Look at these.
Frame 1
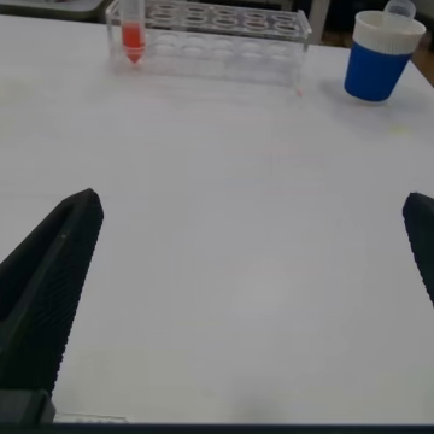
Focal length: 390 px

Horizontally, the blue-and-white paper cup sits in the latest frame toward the right.
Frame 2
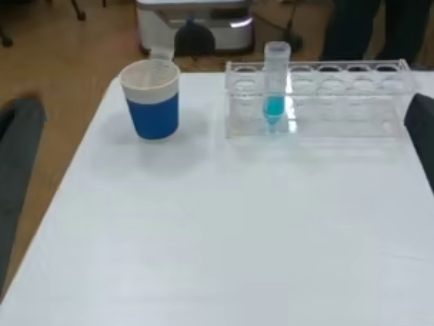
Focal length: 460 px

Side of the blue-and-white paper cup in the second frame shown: left.
